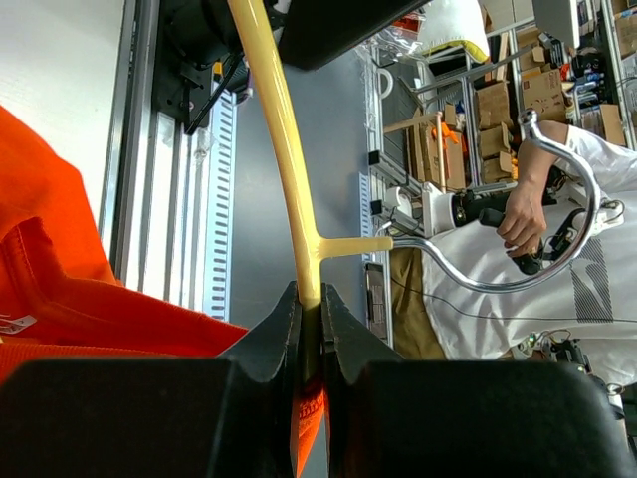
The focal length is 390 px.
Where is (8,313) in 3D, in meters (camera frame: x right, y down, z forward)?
(-0.193, 0.044, 0.238)

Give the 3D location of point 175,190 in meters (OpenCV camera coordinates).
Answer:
(-0.157, -0.057, 0.421)

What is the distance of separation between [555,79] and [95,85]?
4.06 meters

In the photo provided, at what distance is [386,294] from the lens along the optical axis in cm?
80.6

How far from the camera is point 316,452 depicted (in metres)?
0.55

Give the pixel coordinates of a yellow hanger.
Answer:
[289, 168]

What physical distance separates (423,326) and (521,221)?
385mm

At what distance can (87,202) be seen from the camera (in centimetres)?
29.6

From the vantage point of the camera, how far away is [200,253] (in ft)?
1.44

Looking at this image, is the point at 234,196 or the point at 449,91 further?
the point at 449,91

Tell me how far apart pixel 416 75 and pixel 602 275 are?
12.109 ft

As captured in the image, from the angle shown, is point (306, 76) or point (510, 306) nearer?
point (306, 76)

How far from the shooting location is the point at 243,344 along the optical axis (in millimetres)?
88

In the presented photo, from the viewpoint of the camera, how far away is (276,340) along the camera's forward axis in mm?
89

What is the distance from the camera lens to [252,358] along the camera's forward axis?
0.08 m

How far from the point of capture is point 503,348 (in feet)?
3.21

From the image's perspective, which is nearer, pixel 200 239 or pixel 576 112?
pixel 200 239

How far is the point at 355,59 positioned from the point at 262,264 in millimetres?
570
